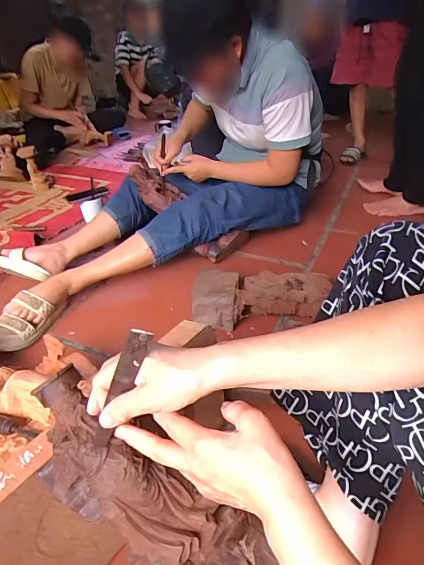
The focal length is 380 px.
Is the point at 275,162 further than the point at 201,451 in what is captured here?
Yes

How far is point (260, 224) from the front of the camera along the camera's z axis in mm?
1123

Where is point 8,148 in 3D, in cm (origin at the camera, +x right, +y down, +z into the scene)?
(-92.4, -60.9, 173.7)

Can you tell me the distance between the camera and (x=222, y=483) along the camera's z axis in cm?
30.1

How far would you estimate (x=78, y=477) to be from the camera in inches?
14.81

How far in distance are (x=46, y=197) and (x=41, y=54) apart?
1.096m

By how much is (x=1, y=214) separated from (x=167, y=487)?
144.2 cm

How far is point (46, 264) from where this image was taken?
1054 mm

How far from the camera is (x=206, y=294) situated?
0.843 m

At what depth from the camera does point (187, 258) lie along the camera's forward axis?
1.110 meters

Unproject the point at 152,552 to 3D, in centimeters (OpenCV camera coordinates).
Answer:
(-6.1, 27.6, 39.1)

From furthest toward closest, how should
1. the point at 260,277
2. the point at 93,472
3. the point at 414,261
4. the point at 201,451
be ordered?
the point at 260,277, the point at 414,261, the point at 93,472, the point at 201,451

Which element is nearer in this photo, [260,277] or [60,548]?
[60,548]

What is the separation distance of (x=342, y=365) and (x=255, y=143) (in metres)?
0.877

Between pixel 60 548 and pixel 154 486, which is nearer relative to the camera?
pixel 154 486

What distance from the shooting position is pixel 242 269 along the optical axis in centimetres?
113.0

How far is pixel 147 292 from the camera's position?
3.260ft

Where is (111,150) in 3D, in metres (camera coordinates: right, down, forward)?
(-0.575, -0.760, 2.200)

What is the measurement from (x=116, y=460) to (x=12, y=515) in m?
0.117

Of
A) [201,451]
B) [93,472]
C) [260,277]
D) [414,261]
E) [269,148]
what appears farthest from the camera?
[269,148]

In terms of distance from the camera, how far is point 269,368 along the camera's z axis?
0.323 metres

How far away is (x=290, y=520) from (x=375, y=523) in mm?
225

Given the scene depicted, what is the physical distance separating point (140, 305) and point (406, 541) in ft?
2.299
